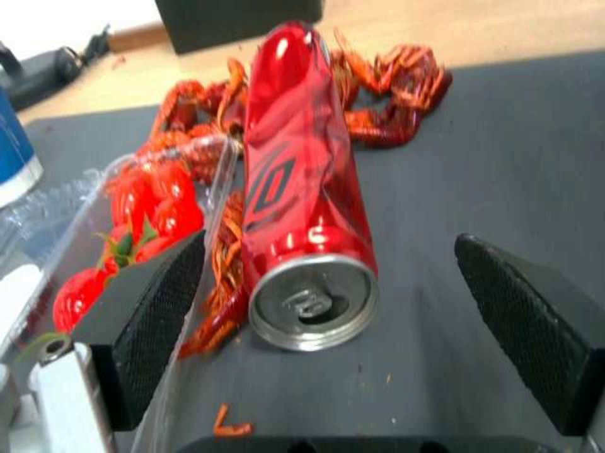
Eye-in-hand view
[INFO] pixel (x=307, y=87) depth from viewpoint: 17.8 centimetres
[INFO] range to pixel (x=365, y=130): 22.8 centimetres
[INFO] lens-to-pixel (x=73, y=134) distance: 36.2 centimetres
